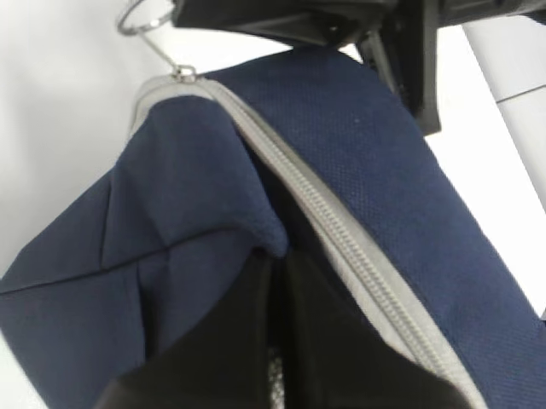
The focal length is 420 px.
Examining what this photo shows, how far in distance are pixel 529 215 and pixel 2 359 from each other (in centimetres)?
63.5

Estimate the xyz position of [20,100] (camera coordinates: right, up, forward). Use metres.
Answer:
(-0.155, 0.056, 0.261)

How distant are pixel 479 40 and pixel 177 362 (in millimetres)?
714

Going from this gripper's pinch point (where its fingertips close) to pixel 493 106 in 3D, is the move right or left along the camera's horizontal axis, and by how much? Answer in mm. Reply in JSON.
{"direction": "right", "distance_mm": 322}

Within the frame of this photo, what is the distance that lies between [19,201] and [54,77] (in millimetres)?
85

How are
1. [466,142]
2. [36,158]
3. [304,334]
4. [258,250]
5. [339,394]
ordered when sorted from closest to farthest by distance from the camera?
[339,394] < [304,334] < [258,250] < [36,158] < [466,142]

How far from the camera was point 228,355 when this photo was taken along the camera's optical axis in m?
0.066

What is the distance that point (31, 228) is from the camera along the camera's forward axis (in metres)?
0.248

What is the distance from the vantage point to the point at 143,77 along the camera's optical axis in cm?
31.8

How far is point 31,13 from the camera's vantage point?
274 mm

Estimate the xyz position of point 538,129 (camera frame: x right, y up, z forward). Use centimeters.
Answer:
(41.6, 9.6, 66.3)

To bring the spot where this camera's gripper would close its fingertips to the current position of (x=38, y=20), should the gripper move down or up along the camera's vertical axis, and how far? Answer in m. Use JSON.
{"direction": "up", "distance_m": 0.143}

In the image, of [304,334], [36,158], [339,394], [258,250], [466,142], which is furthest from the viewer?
[466,142]

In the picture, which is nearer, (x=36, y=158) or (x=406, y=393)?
(x=406, y=393)

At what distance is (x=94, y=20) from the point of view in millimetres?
301

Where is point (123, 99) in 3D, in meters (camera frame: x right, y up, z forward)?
(-0.107, 0.066, 0.303)

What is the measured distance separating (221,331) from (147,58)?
11.62 inches

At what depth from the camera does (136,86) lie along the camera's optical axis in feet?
1.026

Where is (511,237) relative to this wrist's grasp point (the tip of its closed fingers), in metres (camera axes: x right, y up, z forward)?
(0.314, -0.030, 0.442)

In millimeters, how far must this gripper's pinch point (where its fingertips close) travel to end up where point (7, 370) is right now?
181

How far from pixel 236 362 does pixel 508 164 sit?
25.42 inches

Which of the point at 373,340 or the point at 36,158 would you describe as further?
the point at 36,158

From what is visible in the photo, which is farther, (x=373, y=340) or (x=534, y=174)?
(x=534, y=174)

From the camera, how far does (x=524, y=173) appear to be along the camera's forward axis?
2.041 feet

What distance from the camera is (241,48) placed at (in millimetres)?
382

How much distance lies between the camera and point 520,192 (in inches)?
23.80

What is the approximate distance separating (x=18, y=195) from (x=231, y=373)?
23.7 cm
